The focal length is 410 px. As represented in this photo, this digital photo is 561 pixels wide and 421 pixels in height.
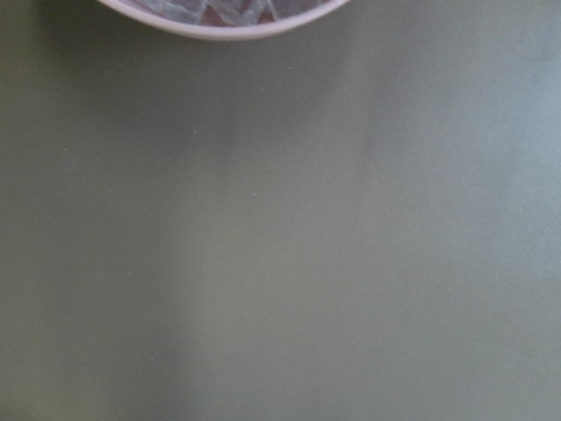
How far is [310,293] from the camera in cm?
29.3

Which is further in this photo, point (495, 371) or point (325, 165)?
point (495, 371)

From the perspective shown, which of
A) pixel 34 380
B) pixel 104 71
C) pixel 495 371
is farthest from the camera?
pixel 495 371

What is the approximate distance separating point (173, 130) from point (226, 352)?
6.33 inches

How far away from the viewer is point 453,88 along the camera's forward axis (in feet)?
0.925

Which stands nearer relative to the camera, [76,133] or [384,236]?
[76,133]

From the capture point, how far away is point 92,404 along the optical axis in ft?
0.952

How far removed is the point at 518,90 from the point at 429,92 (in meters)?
0.065

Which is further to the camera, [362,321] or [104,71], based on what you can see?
[362,321]

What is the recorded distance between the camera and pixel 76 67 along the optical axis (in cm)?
25.8

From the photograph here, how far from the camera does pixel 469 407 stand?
0.318 meters

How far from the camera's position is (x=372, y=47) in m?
0.273

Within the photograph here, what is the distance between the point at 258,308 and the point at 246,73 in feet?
0.534

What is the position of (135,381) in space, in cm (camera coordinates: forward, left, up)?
(29.0, 10.5, -12.3)

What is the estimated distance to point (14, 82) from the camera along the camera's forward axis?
10.07 inches

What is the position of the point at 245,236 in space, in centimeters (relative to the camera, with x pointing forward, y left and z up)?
(28.3, 2.5, -1.9)

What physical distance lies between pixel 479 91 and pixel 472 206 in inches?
3.20

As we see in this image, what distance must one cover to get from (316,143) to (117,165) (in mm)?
134

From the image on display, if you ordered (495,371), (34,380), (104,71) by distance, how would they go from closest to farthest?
(104,71) < (34,380) < (495,371)

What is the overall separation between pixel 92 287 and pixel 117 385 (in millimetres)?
75

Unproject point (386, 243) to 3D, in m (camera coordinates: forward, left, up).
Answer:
(0.293, -0.076, -0.025)

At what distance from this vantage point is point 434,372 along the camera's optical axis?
311 millimetres

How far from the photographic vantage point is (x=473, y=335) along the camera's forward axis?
309 mm
